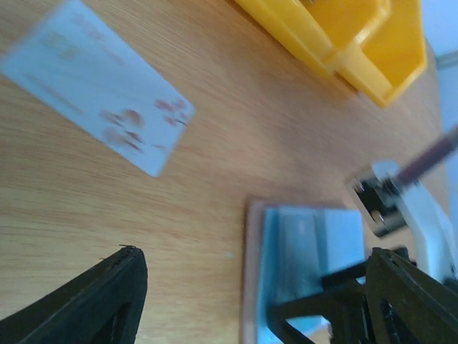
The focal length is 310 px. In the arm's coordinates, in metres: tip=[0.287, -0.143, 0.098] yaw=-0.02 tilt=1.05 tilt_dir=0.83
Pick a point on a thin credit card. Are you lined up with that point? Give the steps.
Thin credit card: pixel (72, 61)
Spot straight below the gripper: (116, 252)
Gap right in the picture ≈ -0.035 m
Gap up in the picture ≈ 0.088 m
Picture right, in the arm's axes = (cos(yaw), sin(yaw)) = (cos(-0.02), sin(-0.02)) = (1.000, -0.020)
Picture up, in the arm's axes = (-sin(yaw), cos(yaw)) = (0.020, 1.000)
Move = gap right × picture right + gap up × picture up = -0.035 × (1.000, -0.020) + 0.088 × (0.020, 1.000) = (-0.033, 0.089) m
Goal = tip + move = (0.287, -0.143) + (-0.033, 0.089) = (0.254, -0.054) m
Length of the move = √((-0.033)² + 0.089²) = 0.095 m
Lined up (within 0.02 m)? 0.095 ≥ 0.02, so no
